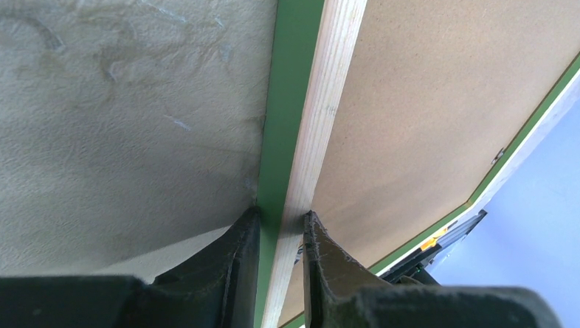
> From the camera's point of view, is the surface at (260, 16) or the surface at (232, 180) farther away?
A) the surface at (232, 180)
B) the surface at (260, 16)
A)
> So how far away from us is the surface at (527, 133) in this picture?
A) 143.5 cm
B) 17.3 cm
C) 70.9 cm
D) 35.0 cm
D)
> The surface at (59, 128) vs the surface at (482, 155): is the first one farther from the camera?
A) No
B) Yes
A)
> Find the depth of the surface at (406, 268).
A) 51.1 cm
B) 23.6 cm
A)
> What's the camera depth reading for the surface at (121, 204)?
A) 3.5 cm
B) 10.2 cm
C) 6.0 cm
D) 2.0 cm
B)
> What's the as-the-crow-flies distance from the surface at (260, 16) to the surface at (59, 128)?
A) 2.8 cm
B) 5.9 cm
B)
